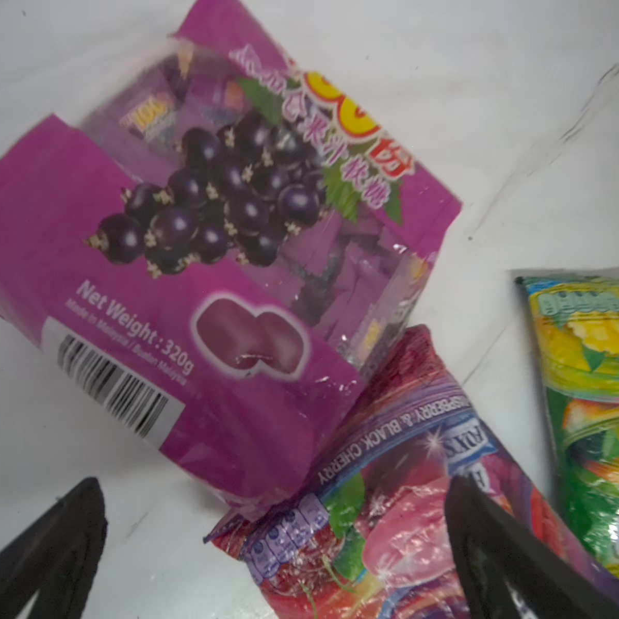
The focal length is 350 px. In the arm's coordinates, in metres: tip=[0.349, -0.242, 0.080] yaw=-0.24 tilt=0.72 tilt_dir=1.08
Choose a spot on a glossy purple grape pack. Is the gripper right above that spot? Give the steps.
Glossy purple grape pack: at (161, 269)
Going straight down, the gripper lands at: (267, 484)
Gap right in the picture ≈ -0.036 m
Gap up in the picture ≈ 0.061 m
Picture right, in the arm's axes = (cos(yaw), sin(yaw)) = (cos(-0.24), sin(-0.24)) = (0.971, -0.238)
Picture up, in the arm's axes = (-sin(yaw), cos(yaw)) = (0.238, 0.971)
Move = gap right * picture right + gap up * picture up = -0.036 * (0.971, -0.238) + 0.061 * (0.238, 0.971) = (-0.020, 0.068) m
New position = tip + move = (0.349, -0.242) + (-0.020, 0.068) = (0.329, -0.174) m
Distance to move = sqrt((-0.020)^2 + 0.068^2) = 0.071 m
Lined up (within 0.02 m)? 0.071 >= 0.02, so no
